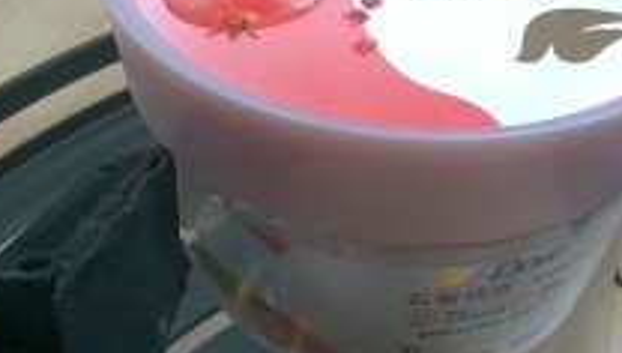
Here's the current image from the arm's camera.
How far away does the tub near (x=420, y=64) sit from the point where this was shot? I need it in m. Digits only.
0.071
How far away does pixel (x=602, y=37) sit from the point where this was shot? I need it in m. Digits only.
0.073
How far away does pixel (x=473, y=130) sit from the point where this was shot? I need it in m. Digits only.
0.064
How far away does pixel (x=237, y=228) sit from the point where this was shot? I need it in m. Digits only.
0.086
How far away does pixel (x=444, y=7) sit from the point where this was shot? I need it in m. Digits only.
0.077
How far away does pixel (x=453, y=213) sit from the point where this was shot? I need it in m. Digits only.
0.069
What distance separates pixel (x=70, y=19) from the camera? I need it in m. Digits only.
0.329
What's the z-distance of pixel (x=390, y=264) from the camera? I need it in m. Digits only.
0.078
